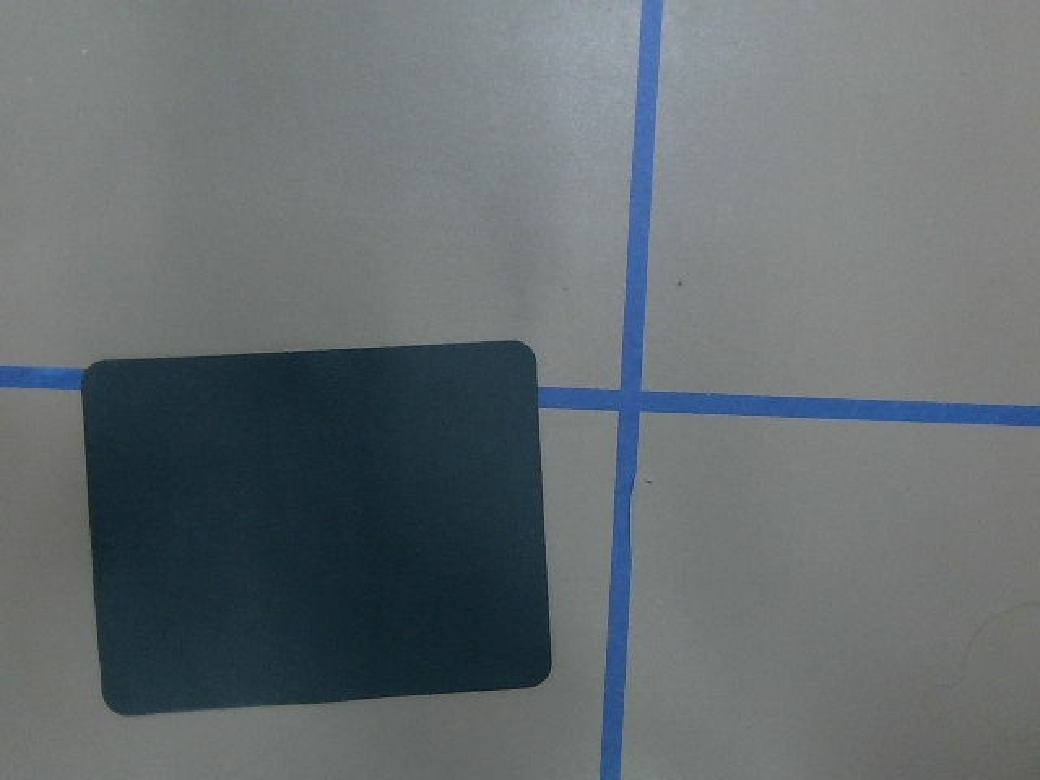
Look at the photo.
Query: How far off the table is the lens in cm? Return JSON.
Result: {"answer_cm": 35.4}
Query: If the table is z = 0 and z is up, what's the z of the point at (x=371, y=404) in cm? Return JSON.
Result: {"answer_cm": 0.0}
